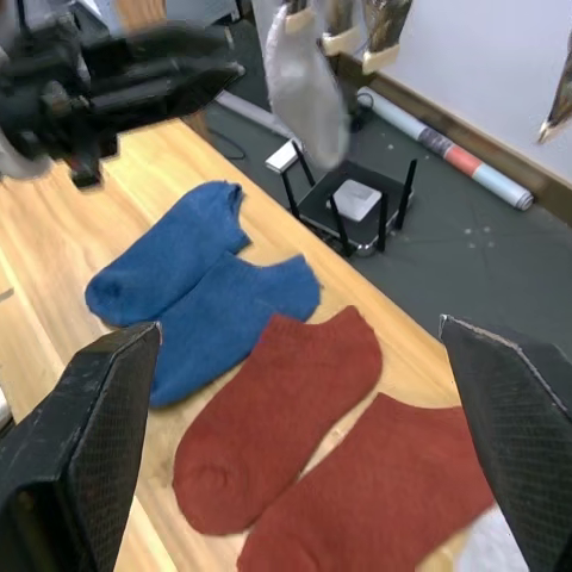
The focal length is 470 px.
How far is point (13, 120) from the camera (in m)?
0.207
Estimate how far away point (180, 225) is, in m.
0.449
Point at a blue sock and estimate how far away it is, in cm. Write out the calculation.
Pixel: (199, 229)
Endpoints: (96, 315), (242, 198)
Span in pixels = √((242 − 96)² + (315 − 198)²) = 187 px
Physical span ≈ 17.5 cm
Distance from the camera = focal length × physical span ÷ span in pixels = 470 × 17.5 ÷ 187 = 44.0 cm
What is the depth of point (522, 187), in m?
1.152
